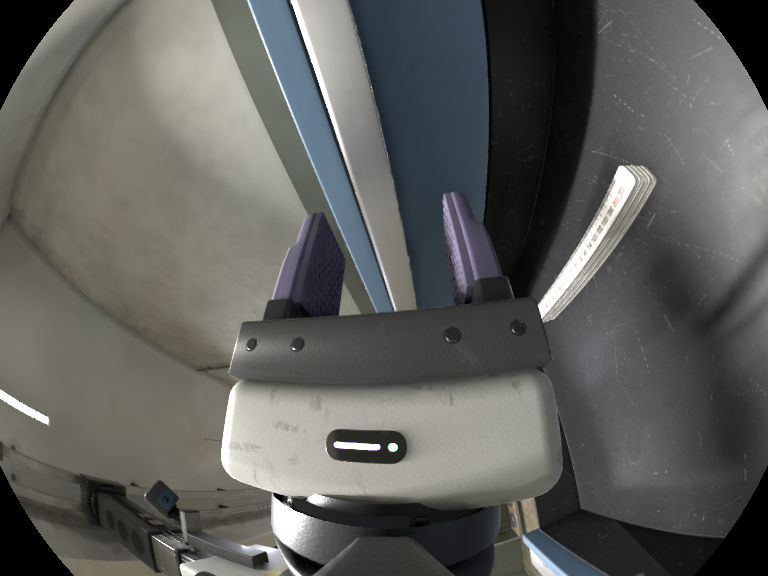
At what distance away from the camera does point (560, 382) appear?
0.282 meters

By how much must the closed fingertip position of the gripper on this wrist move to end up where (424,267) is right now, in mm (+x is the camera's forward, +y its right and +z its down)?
(138, 40, 8)

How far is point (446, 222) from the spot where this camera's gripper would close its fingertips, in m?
0.032

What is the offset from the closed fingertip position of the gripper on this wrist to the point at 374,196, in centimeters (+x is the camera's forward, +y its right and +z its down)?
(2.2, -0.8, -2.6)

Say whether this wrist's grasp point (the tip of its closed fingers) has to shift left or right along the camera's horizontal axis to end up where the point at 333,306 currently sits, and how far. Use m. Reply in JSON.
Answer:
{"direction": "left", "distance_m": 0.026}

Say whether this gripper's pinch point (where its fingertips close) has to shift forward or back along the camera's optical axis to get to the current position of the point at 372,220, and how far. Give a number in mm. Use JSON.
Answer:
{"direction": "forward", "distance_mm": 37}

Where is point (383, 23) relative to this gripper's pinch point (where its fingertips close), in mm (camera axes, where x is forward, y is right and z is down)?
(-41, -3, -117)

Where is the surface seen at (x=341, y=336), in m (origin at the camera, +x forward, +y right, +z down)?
(0.069, -0.012, 0.013)

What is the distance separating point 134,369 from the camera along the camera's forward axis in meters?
0.968

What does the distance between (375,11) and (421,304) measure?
0.997ft

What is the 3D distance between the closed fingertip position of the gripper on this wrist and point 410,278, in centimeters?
9.8

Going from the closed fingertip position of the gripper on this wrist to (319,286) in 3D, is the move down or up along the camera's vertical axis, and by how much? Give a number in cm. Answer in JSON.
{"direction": "down", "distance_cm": 2.9}

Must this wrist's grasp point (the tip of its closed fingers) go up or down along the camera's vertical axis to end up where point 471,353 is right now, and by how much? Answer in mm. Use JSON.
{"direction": "down", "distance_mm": 46}

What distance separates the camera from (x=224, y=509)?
1.023 meters

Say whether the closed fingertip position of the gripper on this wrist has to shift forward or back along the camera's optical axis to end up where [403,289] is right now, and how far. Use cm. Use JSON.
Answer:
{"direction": "forward", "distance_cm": 10.5}

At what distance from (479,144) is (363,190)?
0.097 metres

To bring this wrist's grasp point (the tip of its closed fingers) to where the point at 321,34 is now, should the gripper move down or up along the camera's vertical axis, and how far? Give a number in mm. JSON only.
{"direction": "up", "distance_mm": 82}

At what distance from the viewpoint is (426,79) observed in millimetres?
119

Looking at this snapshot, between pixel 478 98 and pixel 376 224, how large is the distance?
4.53 inches

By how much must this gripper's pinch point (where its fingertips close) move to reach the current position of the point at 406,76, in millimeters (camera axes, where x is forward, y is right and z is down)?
(-12, 11, -98)
